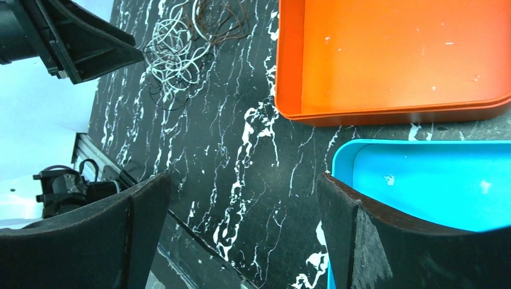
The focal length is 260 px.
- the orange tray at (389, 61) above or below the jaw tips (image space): above
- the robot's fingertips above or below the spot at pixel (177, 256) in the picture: above
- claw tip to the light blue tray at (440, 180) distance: 0.178 m
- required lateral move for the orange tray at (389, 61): right
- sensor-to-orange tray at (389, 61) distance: 0.249 m
